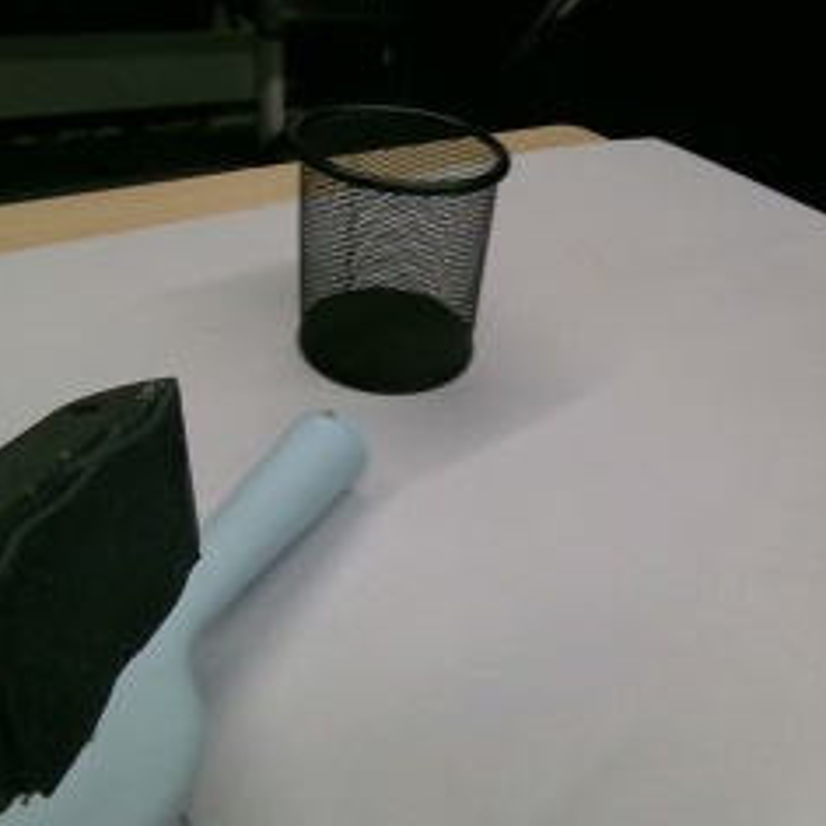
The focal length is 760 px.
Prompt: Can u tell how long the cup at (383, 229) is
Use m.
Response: 0.129

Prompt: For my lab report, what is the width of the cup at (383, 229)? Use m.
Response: 0.074

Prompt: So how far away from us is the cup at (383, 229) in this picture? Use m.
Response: 0.288

